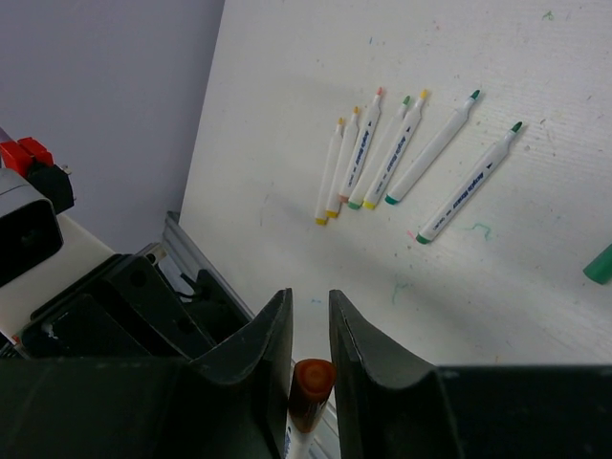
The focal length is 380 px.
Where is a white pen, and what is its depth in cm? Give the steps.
Pixel: (498, 150)
Endpoints: (419, 242), (521, 123)
Apparent size = sqrt((521 - 419)**2 + (242 - 123)**2) = 157 px
Actual size ~ 11.1 cm
Distance = focal length * actual size / apparent size = 380 * 11.1 / 157 = 26.9 cm
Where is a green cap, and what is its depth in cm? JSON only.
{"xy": [598, 272], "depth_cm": 21.3}
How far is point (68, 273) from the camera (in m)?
0.180
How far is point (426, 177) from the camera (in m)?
0.312
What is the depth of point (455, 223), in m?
0.291
